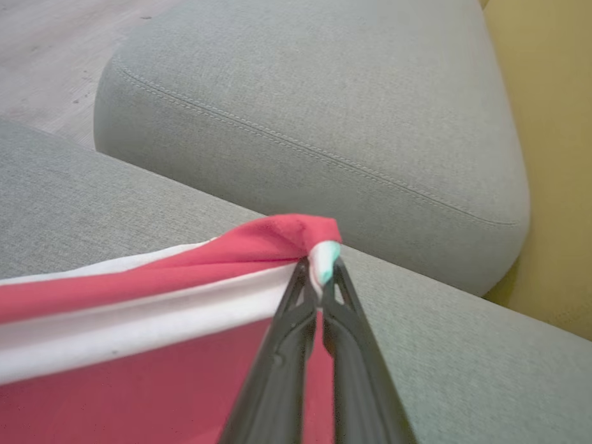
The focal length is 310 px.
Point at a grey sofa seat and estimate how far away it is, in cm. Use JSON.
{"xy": [305, 97], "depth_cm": 34.6}
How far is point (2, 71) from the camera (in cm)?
72.7
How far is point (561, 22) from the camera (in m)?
0.535
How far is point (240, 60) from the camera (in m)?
0.348
